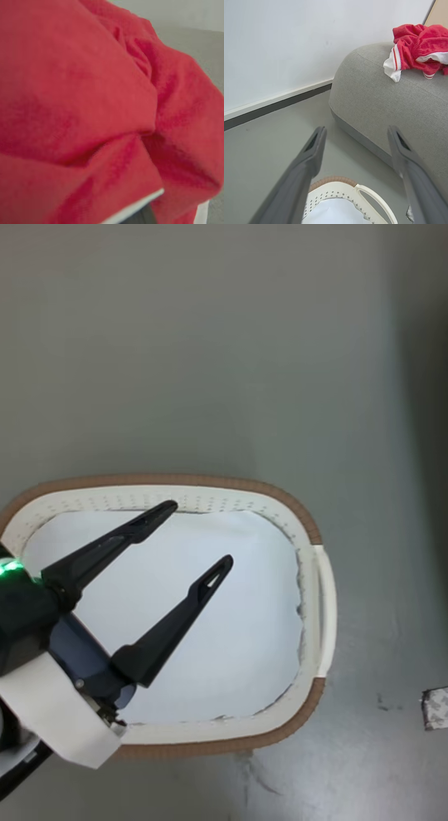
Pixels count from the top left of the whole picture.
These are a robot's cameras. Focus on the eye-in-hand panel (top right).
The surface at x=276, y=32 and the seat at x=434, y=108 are 19.7in apart.
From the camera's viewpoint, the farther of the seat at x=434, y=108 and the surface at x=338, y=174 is the surface at x=338, y=174.
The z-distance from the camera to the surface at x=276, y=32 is 19.1in.
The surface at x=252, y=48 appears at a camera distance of 18.1in.
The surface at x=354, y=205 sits 13.0in from the camera.
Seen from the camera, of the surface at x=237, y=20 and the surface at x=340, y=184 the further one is the surface at x=237, y=20.
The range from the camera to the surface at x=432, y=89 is 13.8in.
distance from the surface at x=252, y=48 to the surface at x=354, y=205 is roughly 19.7in
